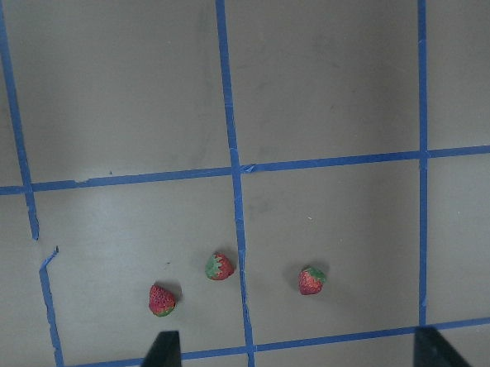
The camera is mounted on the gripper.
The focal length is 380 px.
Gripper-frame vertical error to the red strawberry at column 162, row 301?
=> down by 3.7 inches
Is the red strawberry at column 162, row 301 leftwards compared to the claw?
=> yes
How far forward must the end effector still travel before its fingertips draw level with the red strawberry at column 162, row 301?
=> 11.3 inches
